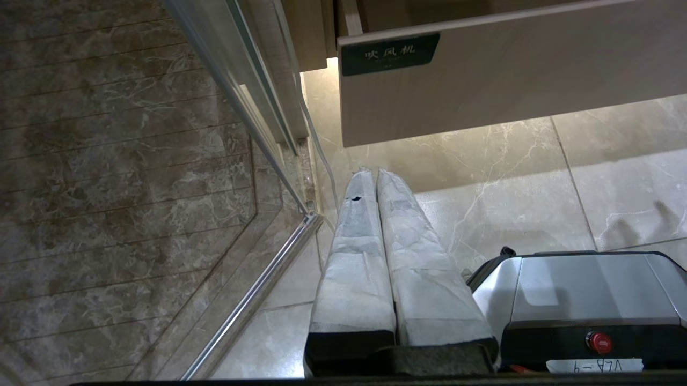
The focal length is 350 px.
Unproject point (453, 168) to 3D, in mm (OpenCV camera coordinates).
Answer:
(252, -73, 797)

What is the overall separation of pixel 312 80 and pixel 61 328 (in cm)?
75.9

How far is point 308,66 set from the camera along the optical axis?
0.611 m

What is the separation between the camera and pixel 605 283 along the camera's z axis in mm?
492

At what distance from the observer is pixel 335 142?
818 mm

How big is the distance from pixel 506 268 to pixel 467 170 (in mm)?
342

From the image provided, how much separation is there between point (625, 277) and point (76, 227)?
1.020m

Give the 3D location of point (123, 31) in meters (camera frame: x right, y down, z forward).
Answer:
(-0.564, -0.435, 0.896)

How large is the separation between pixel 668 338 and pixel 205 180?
84.7 centimetres

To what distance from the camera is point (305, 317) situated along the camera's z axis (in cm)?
72.3

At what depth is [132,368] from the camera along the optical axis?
2.251ft

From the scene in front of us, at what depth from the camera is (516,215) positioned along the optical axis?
2.518 ft

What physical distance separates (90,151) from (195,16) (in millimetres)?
785

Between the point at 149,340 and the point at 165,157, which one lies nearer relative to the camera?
the point at 149,340

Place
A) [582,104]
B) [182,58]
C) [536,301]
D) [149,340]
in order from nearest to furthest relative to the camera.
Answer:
[536,301], [582,104], [149,340], [182,58]

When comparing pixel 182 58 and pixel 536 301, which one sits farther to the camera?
pixel 182 58

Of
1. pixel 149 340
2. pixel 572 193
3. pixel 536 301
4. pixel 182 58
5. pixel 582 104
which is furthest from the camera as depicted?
pixel 182 58

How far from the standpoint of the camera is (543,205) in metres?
0.772

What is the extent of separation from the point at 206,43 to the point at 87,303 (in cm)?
74.5

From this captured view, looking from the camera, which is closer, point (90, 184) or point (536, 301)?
point (536, 301)

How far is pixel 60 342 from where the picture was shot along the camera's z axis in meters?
0.708

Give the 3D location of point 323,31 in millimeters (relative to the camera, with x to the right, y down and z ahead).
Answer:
(-30, -262, 540)

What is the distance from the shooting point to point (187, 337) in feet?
2.285
